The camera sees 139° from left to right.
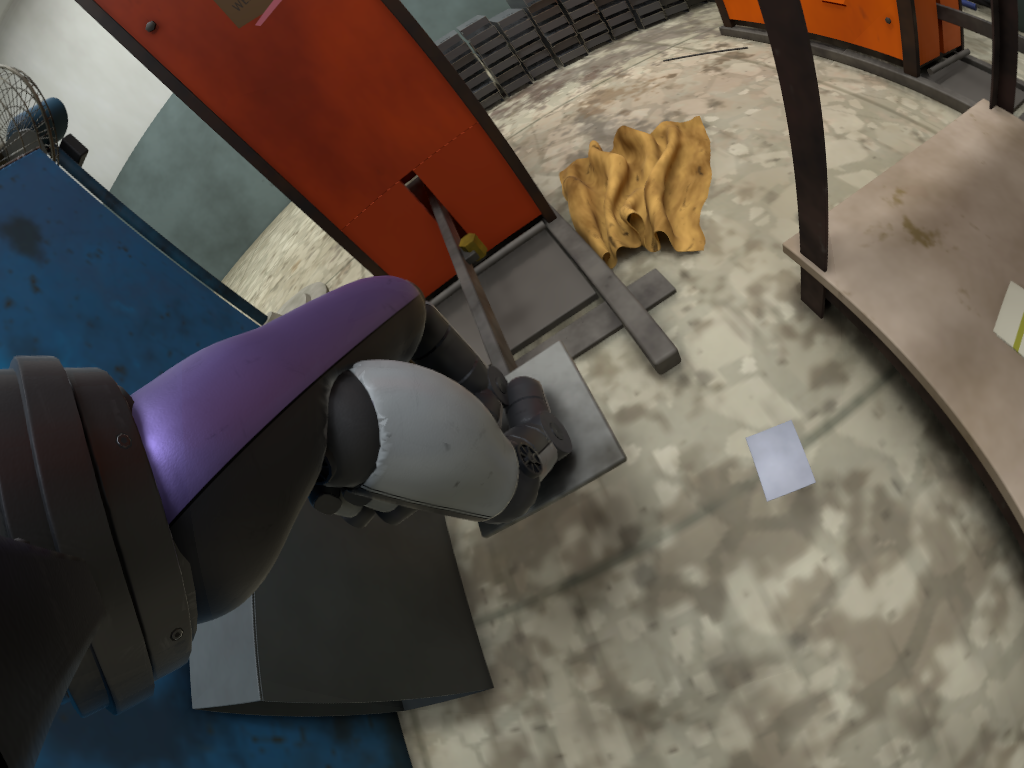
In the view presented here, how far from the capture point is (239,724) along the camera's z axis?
206 millimetres

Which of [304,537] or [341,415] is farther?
[304,537]

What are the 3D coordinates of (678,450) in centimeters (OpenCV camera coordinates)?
(14.8, 5.9, 35.2)

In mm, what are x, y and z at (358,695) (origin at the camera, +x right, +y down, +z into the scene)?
(-100, 202, 208)

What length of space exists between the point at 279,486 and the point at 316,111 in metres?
0.47

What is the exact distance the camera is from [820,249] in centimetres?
26.5

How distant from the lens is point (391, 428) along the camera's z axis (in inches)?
4.93

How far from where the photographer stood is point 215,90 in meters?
0.31

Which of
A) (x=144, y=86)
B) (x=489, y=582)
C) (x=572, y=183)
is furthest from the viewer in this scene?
(x=144, y=86)

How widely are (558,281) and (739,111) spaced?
458 mm

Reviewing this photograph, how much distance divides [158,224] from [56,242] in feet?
9.09

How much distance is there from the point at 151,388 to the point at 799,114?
1.133 ft

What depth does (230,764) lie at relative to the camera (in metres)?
0.17

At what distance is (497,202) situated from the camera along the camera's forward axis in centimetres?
53.5

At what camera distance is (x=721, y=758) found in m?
0.20

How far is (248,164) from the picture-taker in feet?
6.67

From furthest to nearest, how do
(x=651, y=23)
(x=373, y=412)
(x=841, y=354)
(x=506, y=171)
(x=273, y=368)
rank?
1. (x=651, y=23)
2. (x=506, y=171)
3. (x=841, y=354)
4. (x=373, y=412)
5. (x=273, y=368)

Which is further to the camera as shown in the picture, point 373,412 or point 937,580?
point 937,580

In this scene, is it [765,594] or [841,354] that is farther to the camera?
[841,354]

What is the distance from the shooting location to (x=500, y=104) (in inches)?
42.85

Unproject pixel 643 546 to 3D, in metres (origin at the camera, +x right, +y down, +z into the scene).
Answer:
(0.111, 0.138, 0.326)

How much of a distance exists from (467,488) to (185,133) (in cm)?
298.9

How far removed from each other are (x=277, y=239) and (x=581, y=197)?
6.264ft
